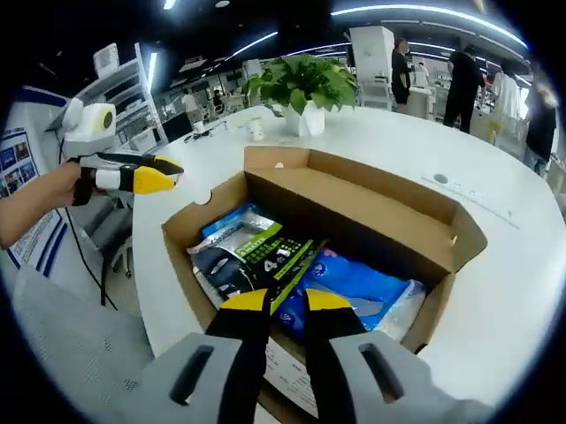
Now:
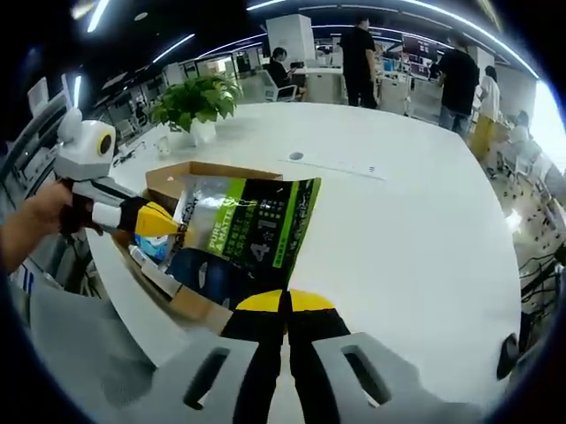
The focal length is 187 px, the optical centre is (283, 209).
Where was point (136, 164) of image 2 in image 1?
[214, 143]
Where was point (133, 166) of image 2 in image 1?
[208, 144]
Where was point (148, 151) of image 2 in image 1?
[230, 132]
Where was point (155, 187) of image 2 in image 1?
[256, 172]
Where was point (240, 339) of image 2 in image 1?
on the gripper
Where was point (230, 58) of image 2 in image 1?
hidden
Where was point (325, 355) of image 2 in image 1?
on the gripper
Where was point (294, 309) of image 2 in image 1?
on the gripper
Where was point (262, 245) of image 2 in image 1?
moved
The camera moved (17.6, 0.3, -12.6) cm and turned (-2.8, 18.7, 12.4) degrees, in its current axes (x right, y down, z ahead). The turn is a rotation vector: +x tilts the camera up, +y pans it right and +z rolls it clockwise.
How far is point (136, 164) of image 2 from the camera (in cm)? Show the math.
Same point in image 1: (214, 143)
Lens distortion: too large to triangulate
Depth by eye ≈ 76.0 cm
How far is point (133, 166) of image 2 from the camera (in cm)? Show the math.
Same point in image 1: (208, 144)
Lens distortion: too large to triangulate
Depth by eye ≈ 75.9 cm
